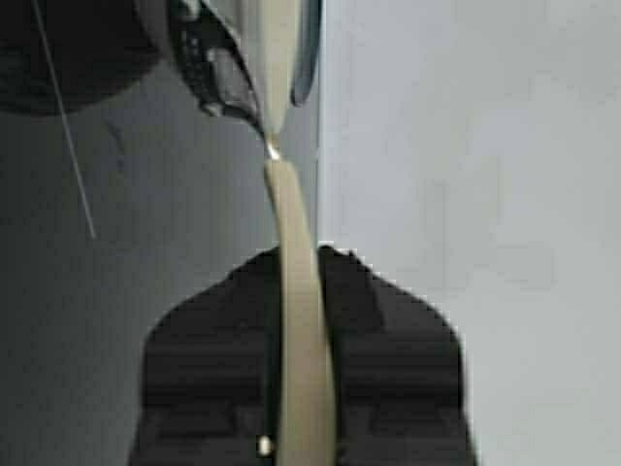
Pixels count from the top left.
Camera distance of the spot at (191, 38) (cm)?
approx. 16.5 cm
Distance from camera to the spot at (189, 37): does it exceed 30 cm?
no
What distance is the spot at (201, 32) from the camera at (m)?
approx. 0.161 m
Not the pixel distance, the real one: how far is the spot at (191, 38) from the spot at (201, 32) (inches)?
approx. 0.2 in
